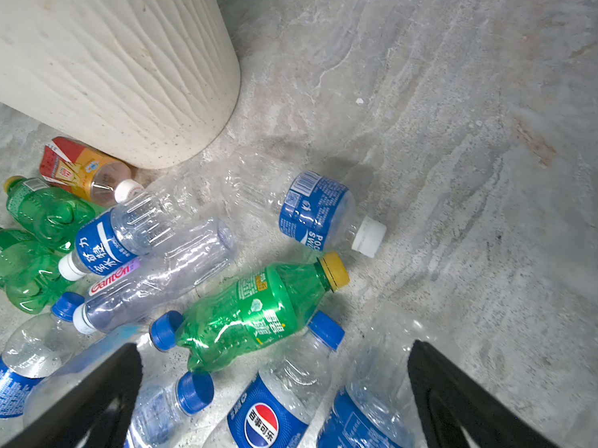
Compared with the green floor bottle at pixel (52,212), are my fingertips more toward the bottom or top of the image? bottom
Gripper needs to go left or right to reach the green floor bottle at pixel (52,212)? left
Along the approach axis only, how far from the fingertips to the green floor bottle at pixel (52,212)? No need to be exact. 22 centimeters
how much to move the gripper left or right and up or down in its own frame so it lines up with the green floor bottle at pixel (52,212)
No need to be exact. left 25 centimeters, down 6 centimeters
